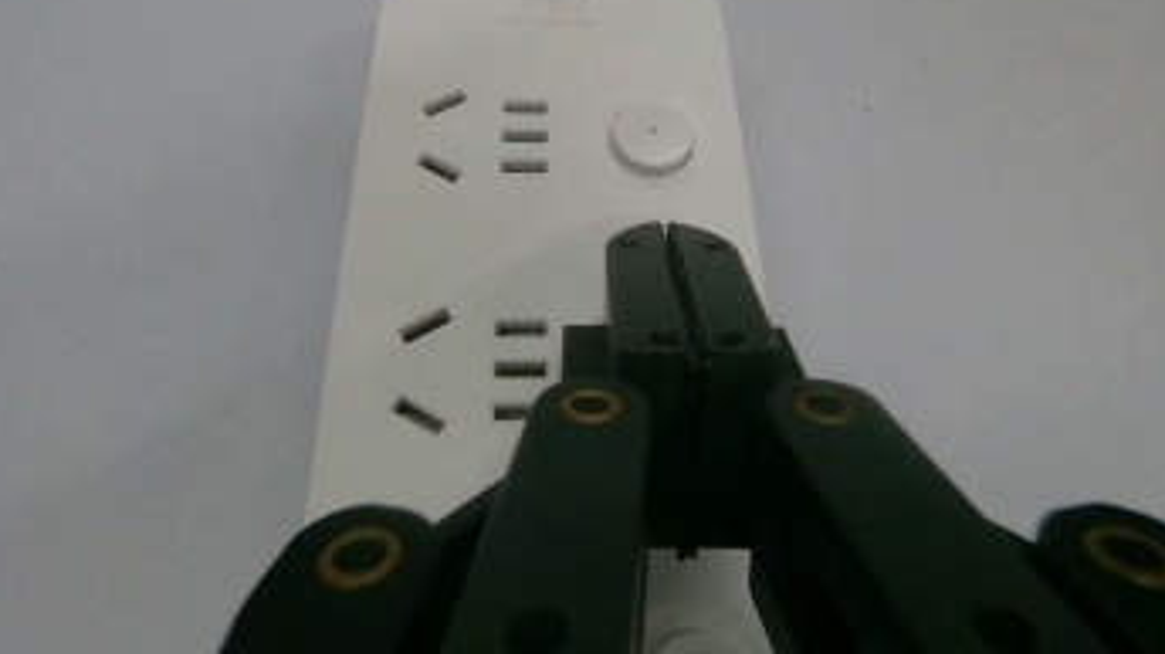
### The round button — how wide is it in reality (cm)?
1.4 centimetres

### What is the direct line distance between the round button near (655, 137) and the strip near (448, 232)?
A: 7.2 centimetres B: 2.1 centimetres C: 1.1 centimetres D: 3.9 centimetres
D: 3.9 centimetres

